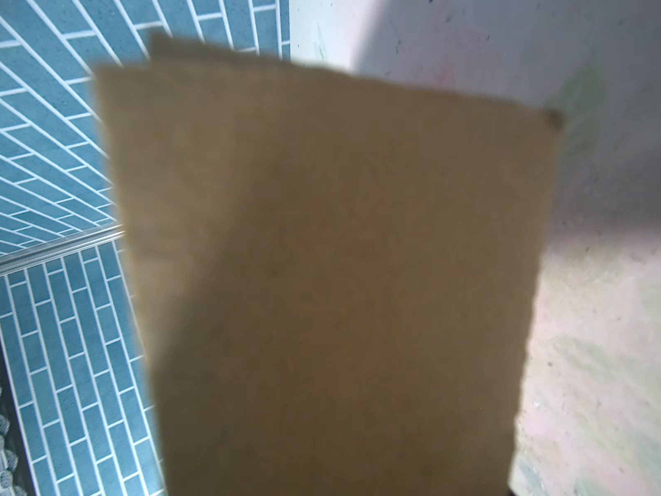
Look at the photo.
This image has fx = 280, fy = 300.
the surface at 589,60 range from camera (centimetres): 10
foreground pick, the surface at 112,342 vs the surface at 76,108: surface at 76,108
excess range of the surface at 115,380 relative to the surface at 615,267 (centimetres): 69
